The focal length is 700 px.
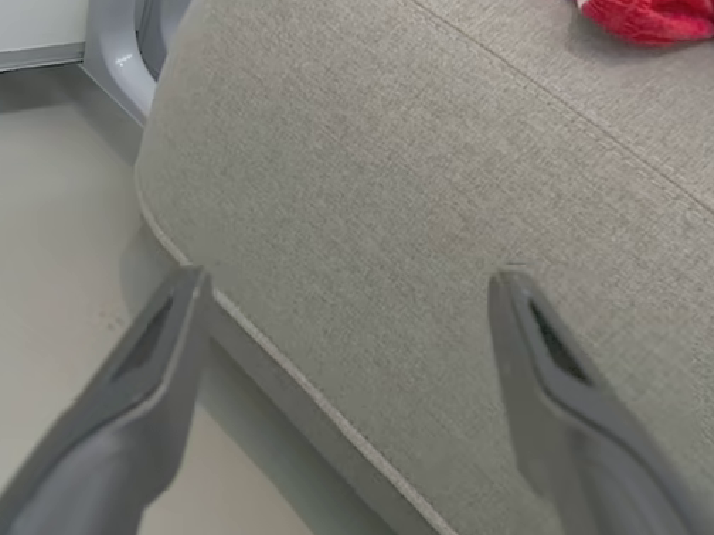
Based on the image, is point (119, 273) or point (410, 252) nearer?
point (410, 252)

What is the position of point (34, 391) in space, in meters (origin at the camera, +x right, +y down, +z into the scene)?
(-0.215, 0.083, 0.458)

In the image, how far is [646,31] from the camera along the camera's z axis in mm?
301

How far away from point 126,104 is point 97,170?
0.07 m

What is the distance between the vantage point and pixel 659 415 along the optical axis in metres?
0.28

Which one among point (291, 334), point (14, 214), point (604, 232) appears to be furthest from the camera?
point (14, 214)

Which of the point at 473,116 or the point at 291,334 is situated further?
the point at 291,334

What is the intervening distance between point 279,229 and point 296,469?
0.679 ft

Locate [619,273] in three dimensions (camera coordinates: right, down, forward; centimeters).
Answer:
(10.6, 0.2, 28.2)

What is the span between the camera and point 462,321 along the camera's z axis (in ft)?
1.05

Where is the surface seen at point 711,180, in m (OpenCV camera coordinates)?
(0.144, -0.036, 0.283)

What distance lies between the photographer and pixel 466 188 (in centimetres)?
30.6

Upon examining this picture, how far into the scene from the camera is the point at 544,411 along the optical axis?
0.08 m

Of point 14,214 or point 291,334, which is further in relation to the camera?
point 14,214

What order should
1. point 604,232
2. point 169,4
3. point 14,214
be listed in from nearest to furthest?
1. point 604,232
2. point 14,214
3. point 169,4

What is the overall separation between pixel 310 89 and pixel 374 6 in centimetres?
5.0

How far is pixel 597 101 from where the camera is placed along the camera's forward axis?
0.980ft

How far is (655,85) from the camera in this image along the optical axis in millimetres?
306

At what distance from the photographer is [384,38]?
0.32 meters

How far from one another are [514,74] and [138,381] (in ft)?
0.87

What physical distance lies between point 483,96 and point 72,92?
52.9cm

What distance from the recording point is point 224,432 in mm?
494

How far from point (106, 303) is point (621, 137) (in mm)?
396
